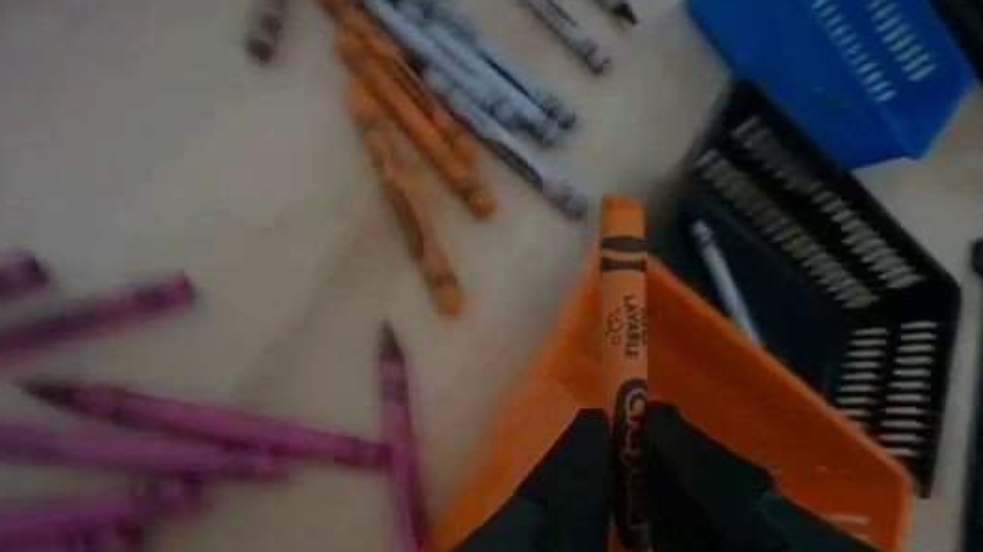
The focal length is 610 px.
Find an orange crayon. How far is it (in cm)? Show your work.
Location: (368, 112)
Opposite edges: (353, 78), (455, 314)
Span in pixels = √((455 − 353)² + (314 − 78)²) = 257 px
True span ≈ 9.2 cm
Distance = focal length × true span ÷ span in pixels = 610 × 9.2 ÷ 257 = 21.8 cm
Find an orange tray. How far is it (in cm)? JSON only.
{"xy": [735, 392], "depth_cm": 22.0}
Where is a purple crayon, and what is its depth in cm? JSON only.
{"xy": [234, 427], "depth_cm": 16.8}
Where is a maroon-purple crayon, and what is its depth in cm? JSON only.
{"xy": [101, 314], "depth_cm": 16.1}
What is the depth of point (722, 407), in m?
0.23
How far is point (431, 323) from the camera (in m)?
0.21
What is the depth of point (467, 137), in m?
0.23
